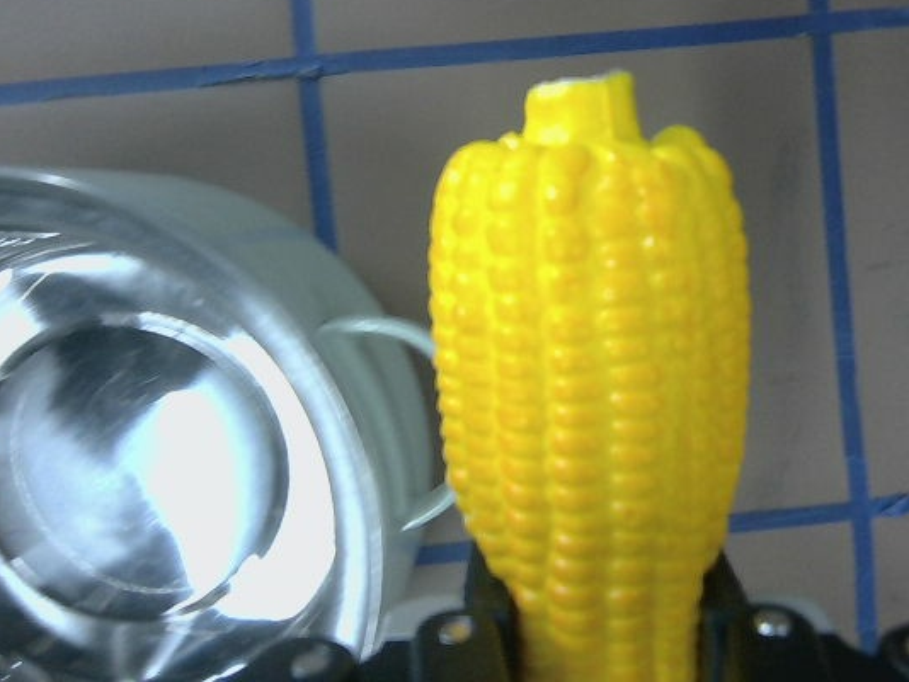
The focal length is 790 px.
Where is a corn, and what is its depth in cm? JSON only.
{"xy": [588, 378], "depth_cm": 10.7}
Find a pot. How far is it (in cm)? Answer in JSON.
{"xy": [155, 446], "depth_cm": 34.7}
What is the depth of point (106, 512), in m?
0.350
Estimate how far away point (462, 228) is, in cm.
11.4
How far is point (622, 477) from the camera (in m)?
0.110
